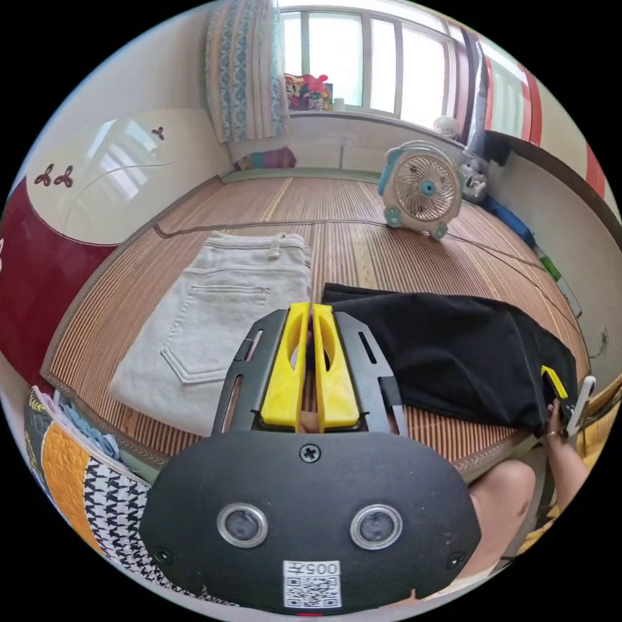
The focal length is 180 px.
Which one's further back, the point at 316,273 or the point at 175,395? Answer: The point at 316,273 is the farther one.
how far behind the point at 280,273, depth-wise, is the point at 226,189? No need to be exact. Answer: 69 cm, approximately.
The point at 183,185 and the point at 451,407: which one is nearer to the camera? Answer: It's the point at 451,407.
